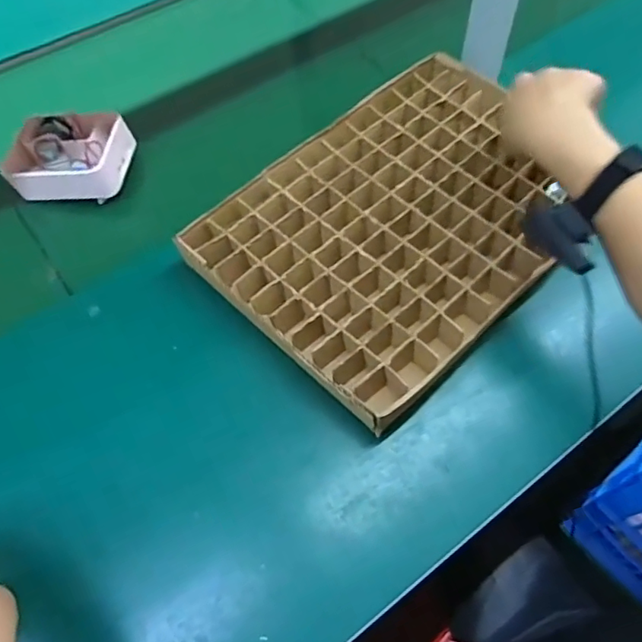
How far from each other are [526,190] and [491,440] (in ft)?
0.945

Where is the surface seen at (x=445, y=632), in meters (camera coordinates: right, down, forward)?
(0.164, 0.409, 0.639)

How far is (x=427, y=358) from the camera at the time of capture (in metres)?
0.501

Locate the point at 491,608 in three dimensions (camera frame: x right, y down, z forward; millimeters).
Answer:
(209, 350, 593)

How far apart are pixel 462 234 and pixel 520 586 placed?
415 mm

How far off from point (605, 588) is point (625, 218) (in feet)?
1.798

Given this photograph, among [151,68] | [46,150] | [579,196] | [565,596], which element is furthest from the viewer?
[151,68]

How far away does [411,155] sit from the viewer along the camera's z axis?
62.9 centimetres

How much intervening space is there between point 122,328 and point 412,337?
0.995 ft

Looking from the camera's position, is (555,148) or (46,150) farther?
(46,150)

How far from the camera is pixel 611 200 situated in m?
0.419

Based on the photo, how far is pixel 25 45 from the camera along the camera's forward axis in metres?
0.841

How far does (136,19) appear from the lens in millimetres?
902

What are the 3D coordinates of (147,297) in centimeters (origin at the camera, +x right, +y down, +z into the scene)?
(-18.2, -2.0, 58.2)

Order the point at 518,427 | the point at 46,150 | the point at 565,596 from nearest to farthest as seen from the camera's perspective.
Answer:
the point at 518,427, the point at 565,596, the point at 46,150

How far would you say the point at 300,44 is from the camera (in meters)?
1.004

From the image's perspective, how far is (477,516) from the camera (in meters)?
0.445

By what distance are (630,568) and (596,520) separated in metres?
0.082

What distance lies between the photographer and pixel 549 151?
460 millimetres

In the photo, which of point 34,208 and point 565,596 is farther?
point 34,208

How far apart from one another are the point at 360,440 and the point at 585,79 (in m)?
0.387

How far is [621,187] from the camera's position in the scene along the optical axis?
41.6cm

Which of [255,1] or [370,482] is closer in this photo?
[370,482]
